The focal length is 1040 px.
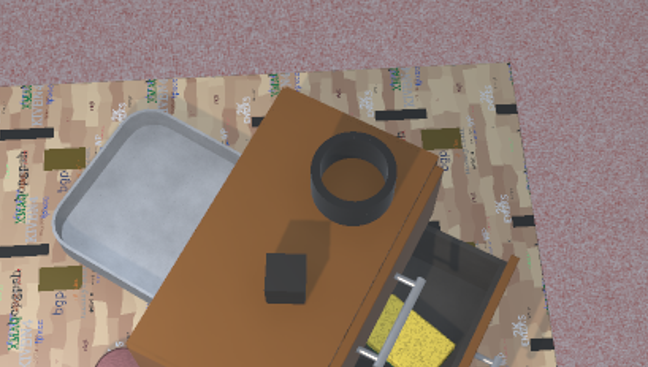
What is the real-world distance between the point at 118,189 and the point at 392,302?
1.709 ft

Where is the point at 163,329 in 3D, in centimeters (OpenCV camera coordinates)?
(-17.2, 15.8, 112.2)

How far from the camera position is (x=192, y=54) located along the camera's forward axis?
262.1 centimetres

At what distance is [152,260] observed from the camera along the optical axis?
5.321ft

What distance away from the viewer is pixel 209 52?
2.623 meters

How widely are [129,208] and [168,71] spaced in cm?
99.6

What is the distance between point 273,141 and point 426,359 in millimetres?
379

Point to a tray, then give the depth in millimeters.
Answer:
(141, 200), 1664 millimeters

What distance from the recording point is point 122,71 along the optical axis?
2.599m

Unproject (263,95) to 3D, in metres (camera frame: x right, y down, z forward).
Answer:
(-0.101, -0.147, 1.748)

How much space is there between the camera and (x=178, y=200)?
1.664 meters

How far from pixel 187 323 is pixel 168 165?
0.602 meters

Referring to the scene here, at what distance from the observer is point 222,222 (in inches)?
46.25

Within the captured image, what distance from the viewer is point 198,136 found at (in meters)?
1.676

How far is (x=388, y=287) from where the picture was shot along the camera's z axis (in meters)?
1.217
